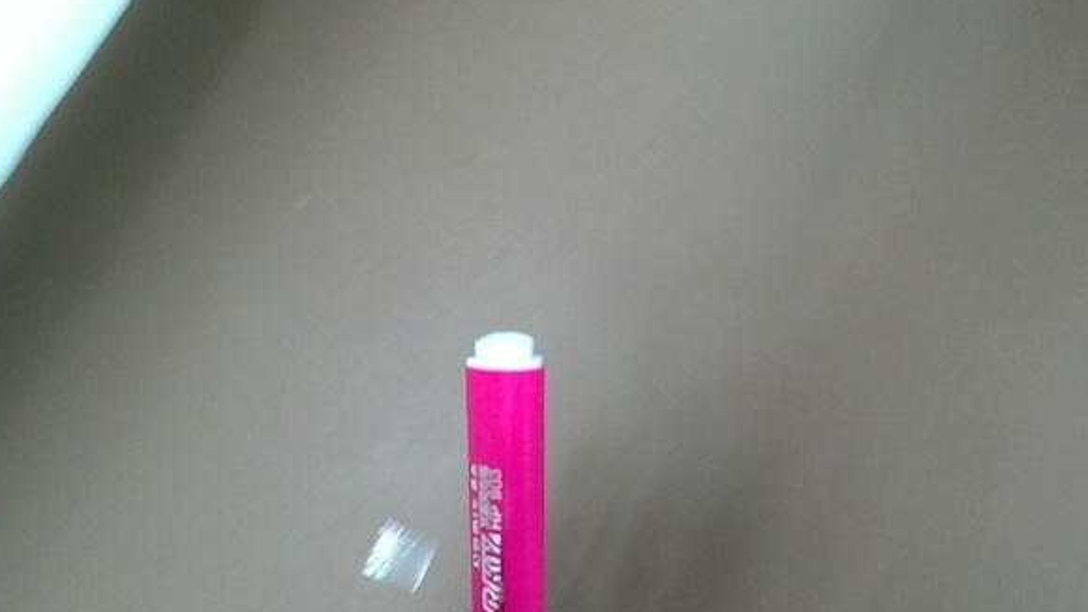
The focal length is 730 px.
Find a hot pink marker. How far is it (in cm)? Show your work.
Location: (505, 492)
Opposite edges: (471, 581), (544, 581)
Span in pixels = 544 - 471 = 73 px
Physical span ~ 1.5 cm
Distance from the camera = focal length * physical span / span in pixels = 730 * 1.5 / 73 = 15.0 cm
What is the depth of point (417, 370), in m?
0.380
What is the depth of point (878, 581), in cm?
38.1
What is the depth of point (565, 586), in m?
0.373
